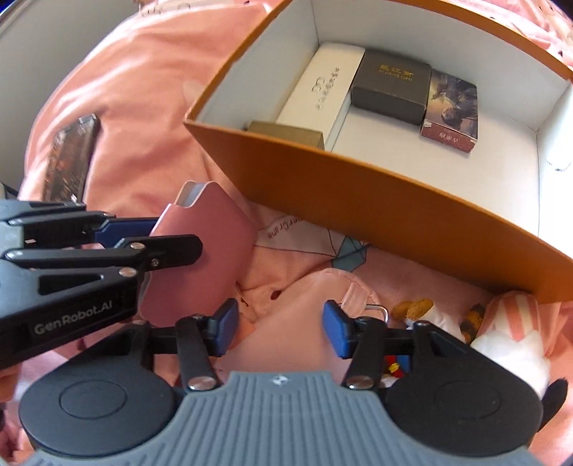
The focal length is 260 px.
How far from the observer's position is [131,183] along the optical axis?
0.195 meters

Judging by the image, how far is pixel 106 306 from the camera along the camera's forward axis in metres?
0.084

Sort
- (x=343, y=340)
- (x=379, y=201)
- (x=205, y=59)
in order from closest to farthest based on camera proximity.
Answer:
1. (x=343, y=340)
2. (x=379, y=201)
3. (x=205, y=59)

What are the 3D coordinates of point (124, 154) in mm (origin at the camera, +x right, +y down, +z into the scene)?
(-132, -73, 190)

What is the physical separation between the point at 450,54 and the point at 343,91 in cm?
13.2

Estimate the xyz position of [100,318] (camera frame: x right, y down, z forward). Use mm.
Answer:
(-69, 29, 82)

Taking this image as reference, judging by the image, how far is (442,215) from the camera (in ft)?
0.373

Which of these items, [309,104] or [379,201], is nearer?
[379,201]

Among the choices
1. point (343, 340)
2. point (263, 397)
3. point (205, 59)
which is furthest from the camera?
point (205, 59)

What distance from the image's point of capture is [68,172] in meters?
0.182

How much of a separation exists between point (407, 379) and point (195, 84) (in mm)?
303

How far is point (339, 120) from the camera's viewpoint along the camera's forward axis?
0.230 m

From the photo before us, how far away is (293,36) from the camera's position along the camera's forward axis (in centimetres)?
20.4

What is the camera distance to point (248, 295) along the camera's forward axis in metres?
0.234

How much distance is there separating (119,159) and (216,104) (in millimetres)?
100

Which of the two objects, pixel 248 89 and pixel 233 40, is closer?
pixel 248 89

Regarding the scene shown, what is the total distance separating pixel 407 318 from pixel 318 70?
246mm

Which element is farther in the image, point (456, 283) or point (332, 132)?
point (332, 132)

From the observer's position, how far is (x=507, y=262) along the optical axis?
4.59 inches

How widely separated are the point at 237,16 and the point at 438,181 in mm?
328

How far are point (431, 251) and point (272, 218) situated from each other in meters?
0.136

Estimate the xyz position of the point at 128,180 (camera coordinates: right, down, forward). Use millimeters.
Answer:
(-129, -52, 195)

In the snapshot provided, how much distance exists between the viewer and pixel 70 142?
0.186 meters
